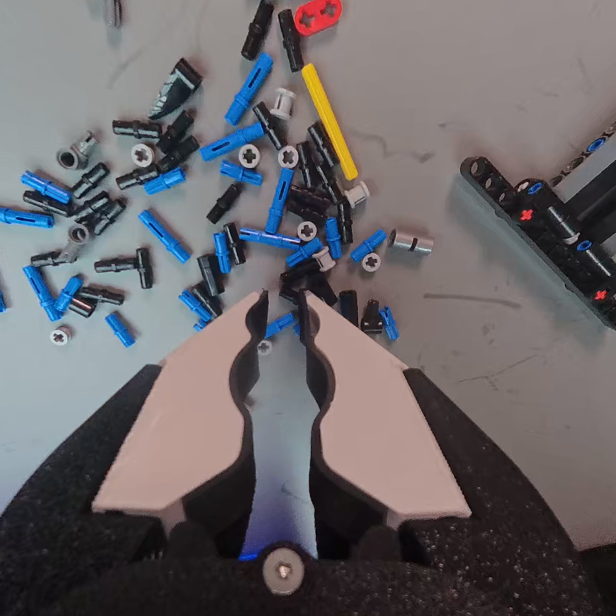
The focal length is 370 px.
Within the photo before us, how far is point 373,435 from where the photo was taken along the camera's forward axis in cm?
7.7

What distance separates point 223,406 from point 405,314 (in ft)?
0.351

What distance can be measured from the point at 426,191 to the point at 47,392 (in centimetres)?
18.9

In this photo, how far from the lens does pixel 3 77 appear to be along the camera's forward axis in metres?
0.125

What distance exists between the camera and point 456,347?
0.174 m

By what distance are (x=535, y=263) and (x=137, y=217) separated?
0.541 ft

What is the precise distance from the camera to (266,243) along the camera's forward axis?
147mm

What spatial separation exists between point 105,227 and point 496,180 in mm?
146

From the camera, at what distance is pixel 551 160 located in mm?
151

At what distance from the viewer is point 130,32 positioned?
125mm

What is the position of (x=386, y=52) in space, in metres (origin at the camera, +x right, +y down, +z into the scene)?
(0.026, -0.086, 0.135)

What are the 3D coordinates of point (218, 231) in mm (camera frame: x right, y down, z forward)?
(-36, -29, 148)

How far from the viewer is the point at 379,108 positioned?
0.140 metres

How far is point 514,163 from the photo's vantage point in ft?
0.493

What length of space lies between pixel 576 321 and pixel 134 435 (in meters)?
0.188

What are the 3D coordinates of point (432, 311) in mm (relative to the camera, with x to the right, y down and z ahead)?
(54, 3, 167)

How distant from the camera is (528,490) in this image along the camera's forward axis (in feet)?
0.220
